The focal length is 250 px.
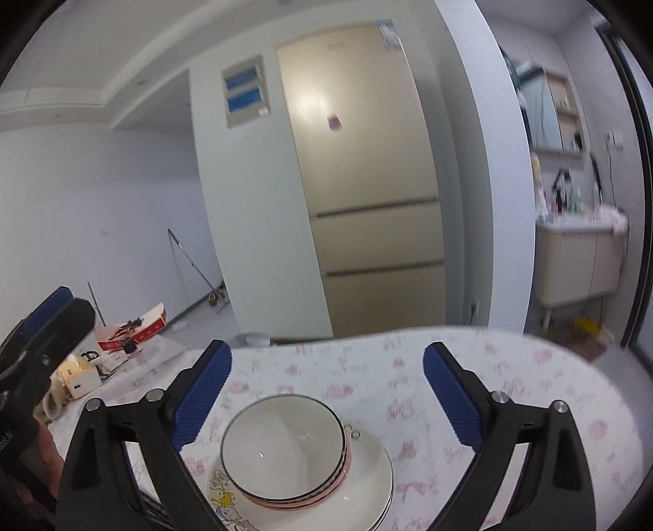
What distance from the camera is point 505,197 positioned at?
811 millimetres

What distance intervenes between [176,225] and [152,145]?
109.2cm

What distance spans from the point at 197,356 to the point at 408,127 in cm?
99.0

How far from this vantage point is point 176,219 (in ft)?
8.751

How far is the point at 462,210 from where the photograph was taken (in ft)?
4.167

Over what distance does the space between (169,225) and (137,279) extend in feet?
2.617

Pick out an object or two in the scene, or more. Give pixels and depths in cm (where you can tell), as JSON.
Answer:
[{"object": "red-and-white carton", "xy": [135, 331], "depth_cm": 50.9}, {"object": "white plate", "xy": [367, 482], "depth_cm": 20.5}, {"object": "tissue box", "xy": [78, 376]}, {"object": "round table", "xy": [510, 388], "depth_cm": 28.0}]

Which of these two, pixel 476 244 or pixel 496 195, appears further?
pixel 476 244

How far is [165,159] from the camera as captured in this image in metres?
2.419

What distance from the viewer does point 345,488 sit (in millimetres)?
205

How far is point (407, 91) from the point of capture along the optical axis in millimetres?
716

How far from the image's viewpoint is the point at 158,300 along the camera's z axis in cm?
235.9

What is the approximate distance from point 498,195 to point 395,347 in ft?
2.683

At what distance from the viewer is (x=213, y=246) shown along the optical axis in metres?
3.274

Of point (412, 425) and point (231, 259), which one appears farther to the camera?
point (231, 259)

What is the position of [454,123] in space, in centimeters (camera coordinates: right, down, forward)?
(69.4, -80.6, 104.4)

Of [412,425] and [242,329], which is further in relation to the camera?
[242,329]

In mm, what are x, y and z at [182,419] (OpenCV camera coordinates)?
(-46, 47, 61)
